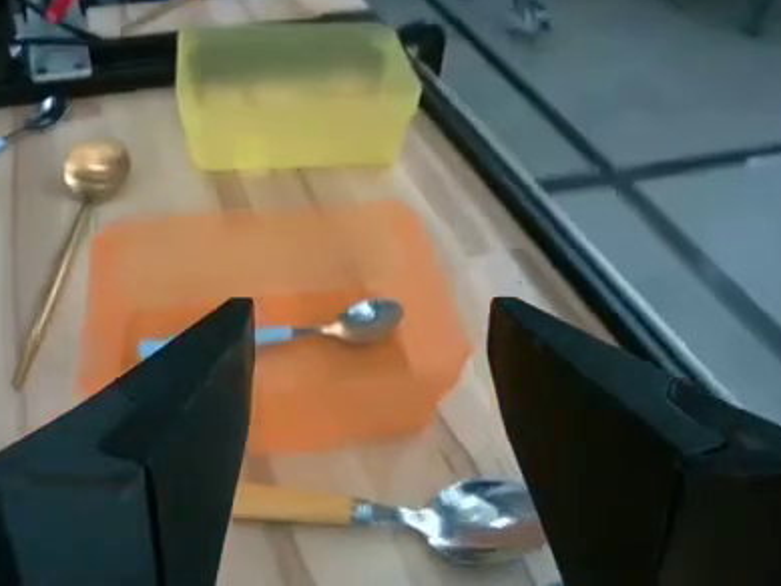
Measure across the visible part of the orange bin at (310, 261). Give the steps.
Real span ≈ 13.5 cm
Edges: (263, 214), (280, 450)
Span in the image = √((280 - 263)² + (450 - 214)²) = 237 px
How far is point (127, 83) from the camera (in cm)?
59.1
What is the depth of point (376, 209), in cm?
39.5
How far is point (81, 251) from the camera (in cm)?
44.1
